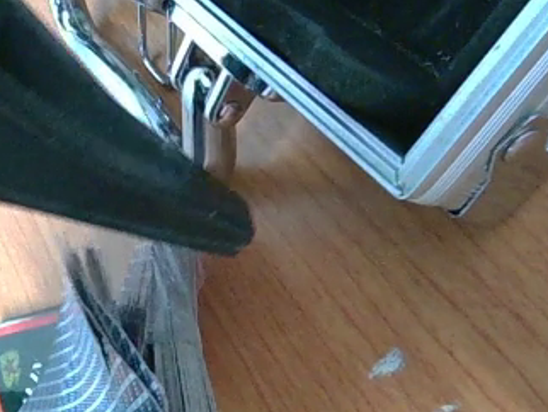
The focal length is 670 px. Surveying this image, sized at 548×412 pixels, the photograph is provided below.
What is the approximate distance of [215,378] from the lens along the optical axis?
155 millimetres

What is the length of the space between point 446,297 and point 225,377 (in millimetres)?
56

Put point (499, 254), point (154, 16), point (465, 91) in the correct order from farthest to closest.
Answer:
point (154, 16) → point (499, 254) → point (465, 91)

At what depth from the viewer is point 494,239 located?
12.1cm

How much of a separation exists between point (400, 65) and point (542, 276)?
0.04 metres

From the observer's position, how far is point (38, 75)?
12.5 cm

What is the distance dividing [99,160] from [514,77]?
58mm

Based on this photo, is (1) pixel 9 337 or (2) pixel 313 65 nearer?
(2) pixel 313 65

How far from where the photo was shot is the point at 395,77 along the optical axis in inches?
3.95

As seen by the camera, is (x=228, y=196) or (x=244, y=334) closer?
(x=228, y=196)

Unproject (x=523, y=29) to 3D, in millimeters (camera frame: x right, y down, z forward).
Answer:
(31, -22, 90)

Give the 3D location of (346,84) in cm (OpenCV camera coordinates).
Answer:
(1.0, -1.8, 10.2)

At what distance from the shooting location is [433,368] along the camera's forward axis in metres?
0.12

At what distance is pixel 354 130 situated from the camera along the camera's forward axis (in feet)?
0.34

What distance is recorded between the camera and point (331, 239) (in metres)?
0.14

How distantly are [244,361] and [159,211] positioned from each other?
58 mm

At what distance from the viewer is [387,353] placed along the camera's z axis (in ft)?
0.42

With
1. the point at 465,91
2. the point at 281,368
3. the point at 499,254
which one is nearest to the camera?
the point at 465,91

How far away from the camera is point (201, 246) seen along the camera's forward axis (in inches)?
4.46

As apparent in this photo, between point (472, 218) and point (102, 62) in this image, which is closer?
point (472, 218)

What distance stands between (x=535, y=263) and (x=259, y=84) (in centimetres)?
5.6

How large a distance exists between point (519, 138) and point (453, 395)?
0.05 meters

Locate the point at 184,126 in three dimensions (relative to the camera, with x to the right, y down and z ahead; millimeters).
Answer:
(-19, -17, 142)
